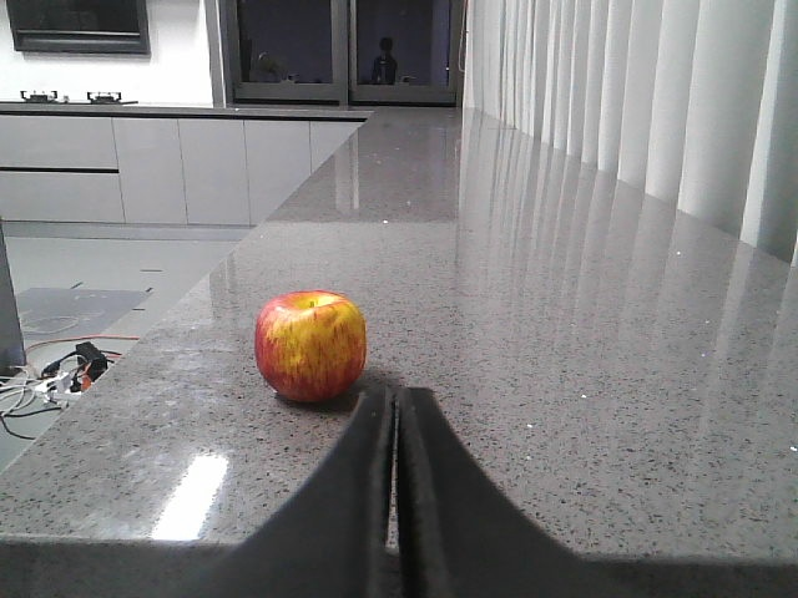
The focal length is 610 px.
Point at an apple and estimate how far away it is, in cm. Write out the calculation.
Pixel: (308, 330)
Opposite edges: (254, 346), (365, 346)
Size in the image = 365 − 254 = 111 px
Real size ≈ 7.0 cm
Depth = focal length × real size / size in the image = 610 × 7.0 / 111 = 38.5 cm
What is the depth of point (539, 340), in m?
0.503
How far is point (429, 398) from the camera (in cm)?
11.8
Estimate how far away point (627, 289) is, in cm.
63.0
